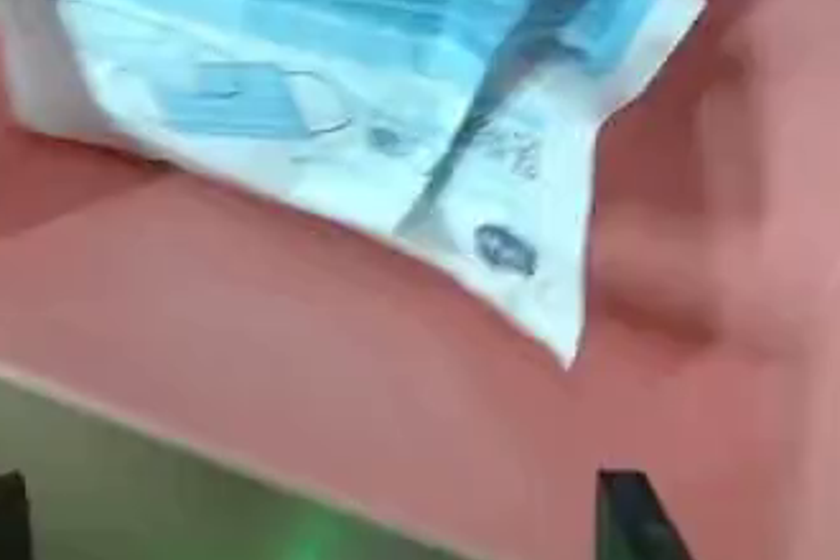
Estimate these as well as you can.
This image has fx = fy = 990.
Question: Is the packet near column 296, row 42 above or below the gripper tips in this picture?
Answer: Above

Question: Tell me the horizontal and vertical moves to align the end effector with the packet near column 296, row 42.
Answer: Left: 15 millimeters, then up: 66 millimeters

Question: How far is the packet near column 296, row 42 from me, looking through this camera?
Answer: 287 millimeters

